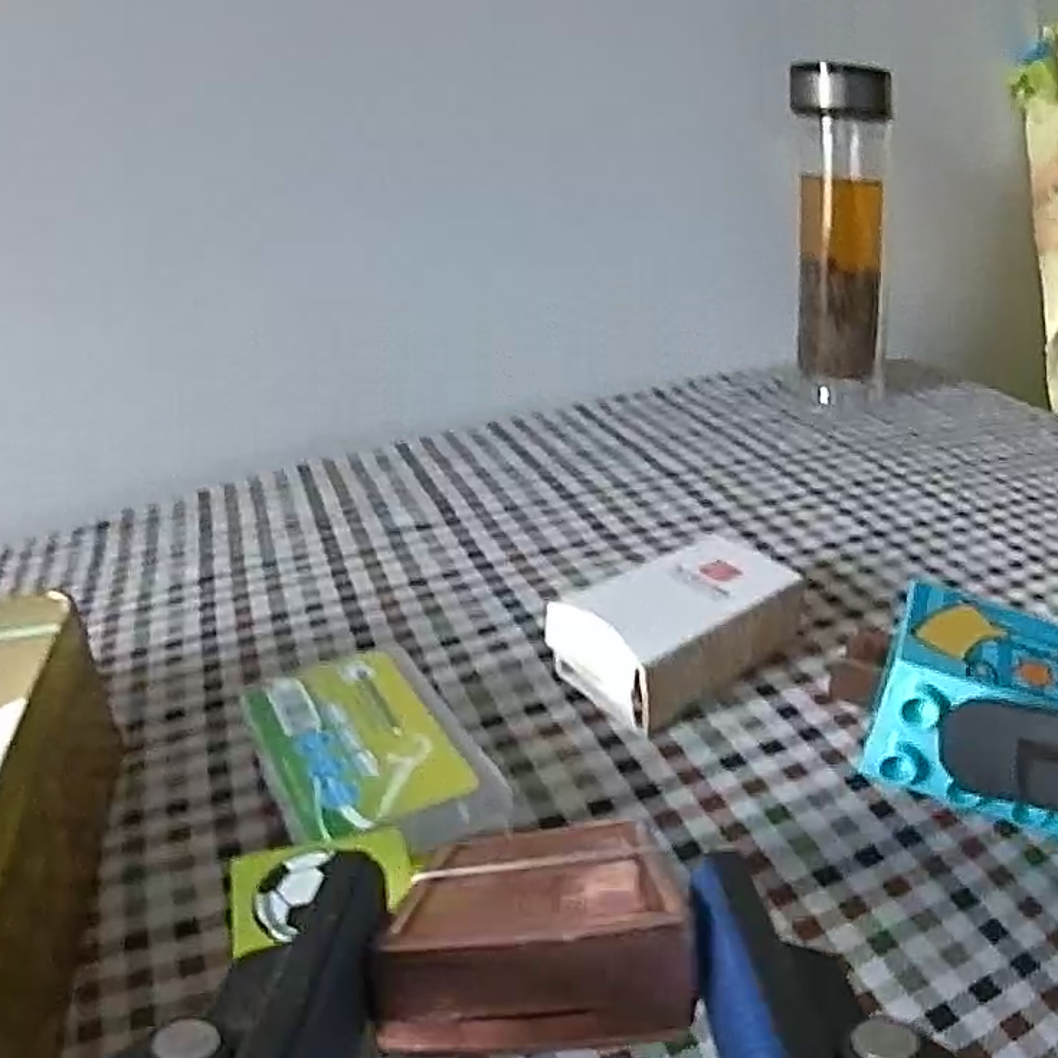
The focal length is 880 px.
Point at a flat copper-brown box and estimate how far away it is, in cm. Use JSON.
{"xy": [549, 972], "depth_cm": 10.4}
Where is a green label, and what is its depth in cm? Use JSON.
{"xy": [376, 756], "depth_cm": 20.9}
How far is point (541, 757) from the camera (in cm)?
24.5
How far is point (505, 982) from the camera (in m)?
0.104
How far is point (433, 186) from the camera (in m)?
0.416
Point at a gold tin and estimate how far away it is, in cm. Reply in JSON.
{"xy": [30, 821], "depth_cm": 17.6}
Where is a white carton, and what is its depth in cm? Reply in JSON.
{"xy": [678, 634], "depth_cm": 24.8}
